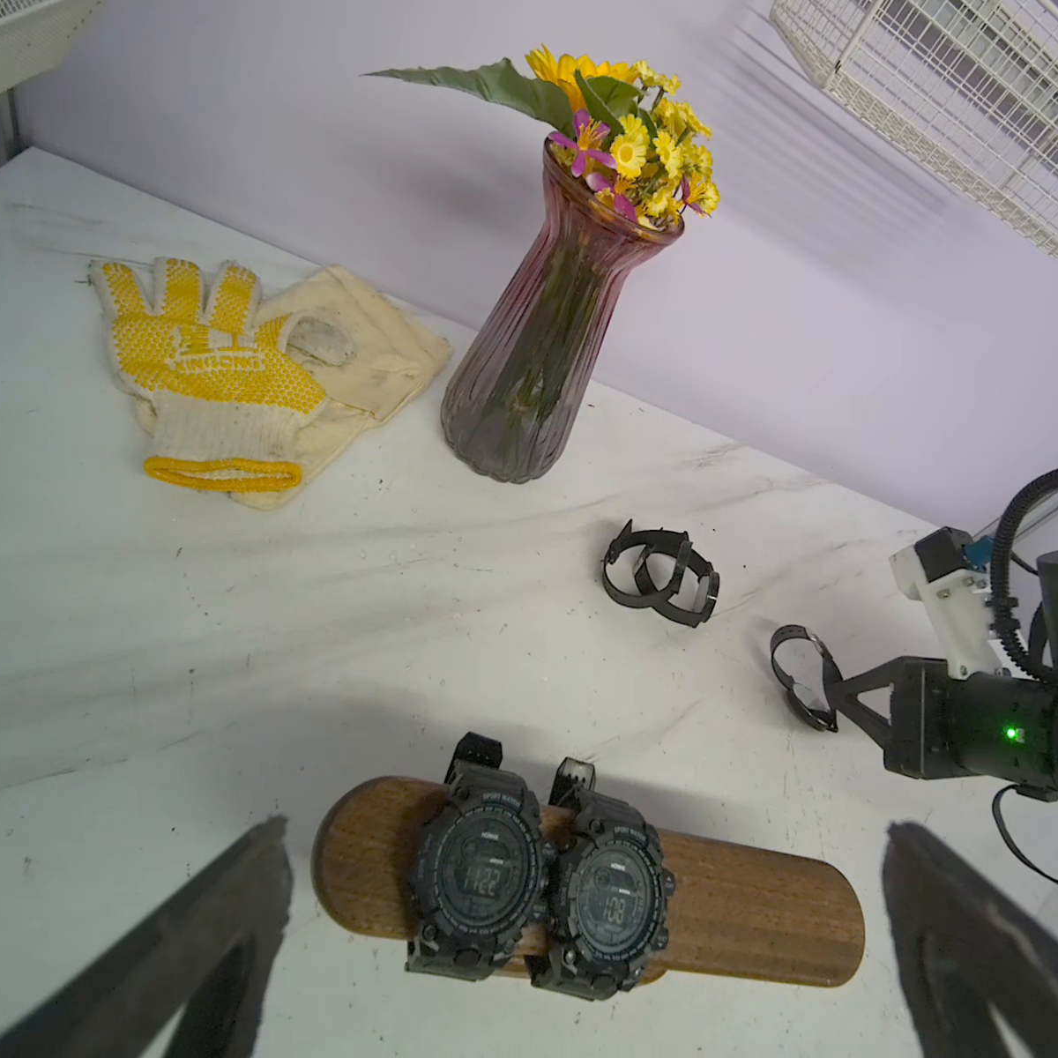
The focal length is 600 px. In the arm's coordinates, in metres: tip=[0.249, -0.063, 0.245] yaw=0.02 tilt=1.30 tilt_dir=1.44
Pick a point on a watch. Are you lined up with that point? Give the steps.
Watch: pixel (487, 853)
Spot straight below the gripper: (321, 1047)
Error right in the picture ≈ 0.026 m
Error up in the picture ≈ 0.043 m
Picture right, in the arm's axes = (cos(yaw), sin(yaw)) = (cos(0.02), sin(0.02)) = (1.000, 0.020)
Picture up, in the arm's axes = (-sin(yaw), cos(yaw)) = (-0.020, 1.000)
Move = error right * picture right + error up * picture up = 0.026 * (1.000, 0.020) + 0.043 * (-0.020, 1.000) = (0.025, 0.044) m
Target = tip + move = (0.249, -0.063) + (0.025, 0.044) = (0.274, -0.019) m
Distance to move = sqrt(0.025^2 + 0.044^2) = 0.051 m
Lined up (within 0.02 m)? 0.051 >= 0.02, so no
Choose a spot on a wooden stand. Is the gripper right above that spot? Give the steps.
Wooden stand: pixel (763, 916)
Spot straight below the gripper: (321, 1047)
Error right in the picture ≈ 0.165 m
Error up in the picture ≈ 0.044 m
Picture right, in the arm's axes = (cos(yaw), sin(yaw)) = (cos(0.02), sin(0.02)) = (1.000, 0.020)
Picture up, in the arm's axes = (-sin(yaw), cos(yaw)) = (-0.020, 1.000)
Move = error right * picture right + error up * picture up = 0.165 * (1.000, 0.020) + 0.044 * (-0.020, 1.000) = (0.164, 0.047) m
Target = tip + move = (0.249, -0.063) + (0.164, 0.047) = (0.413, -0.016) m
Distance to move = sqrt(0.164^2 + 0.047^2) = 0.171 m
Lined up (within 0.02 m)? 0.171 >= 0.02, so no
